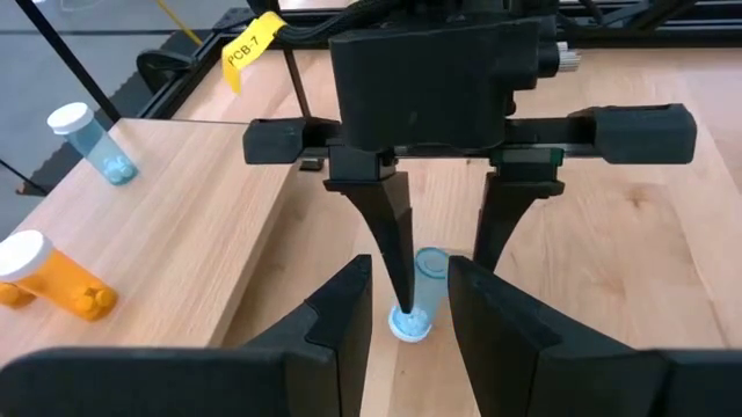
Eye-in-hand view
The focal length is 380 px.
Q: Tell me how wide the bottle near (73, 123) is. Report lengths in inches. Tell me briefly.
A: The width of the bottle near (73, 123) is 0.9 inches.
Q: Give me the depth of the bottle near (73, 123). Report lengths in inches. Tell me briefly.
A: The bottle near (73, 123) sits 10.0 inches from the camera.
